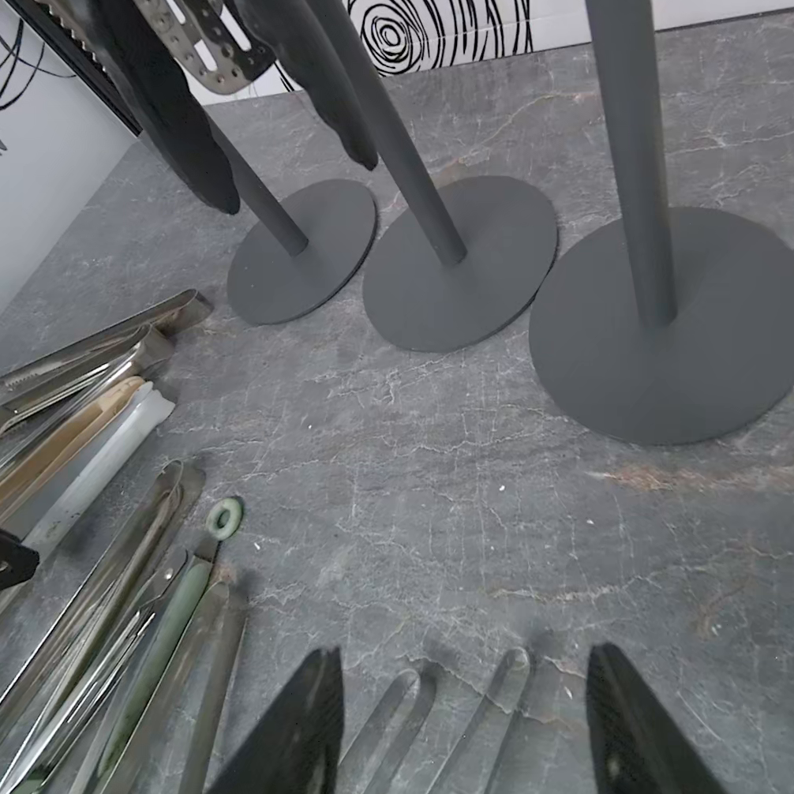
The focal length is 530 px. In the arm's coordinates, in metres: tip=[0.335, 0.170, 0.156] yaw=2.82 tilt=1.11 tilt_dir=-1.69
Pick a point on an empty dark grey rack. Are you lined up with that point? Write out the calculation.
Empty dark grey rack: pixel (630, 145)
Where the gripper would land if it went straight down: (600, 723)
Error right in the image: about 0.052 m
Error up in the image: about 0.162 m
Image right, in the arm's axes = (cos(yaw), sin(yaw)) = (cos(2.82), sin(2.82)) = (-0.949, 0.316)
Image up, in the arm's axes = (-sin(yaw), cos(yaw)) = (-0.316, -0.949)
Move = error right * image right + error up * image up = 0.052 * (-0.949, 0.316) + 0.162 * (-0.316, -0.949) = (-0.101, -0.137) m
Goal = tip + move = (0.335, 0.170) + (-0.101, -0.137) = (0.234, 0.033) m
Length of the move = sqrt((-0.101)^2 + (-0.137)^2) = 0.170 m
Lined up (within 0.02 m)? 0.170 >= 0.02, so no
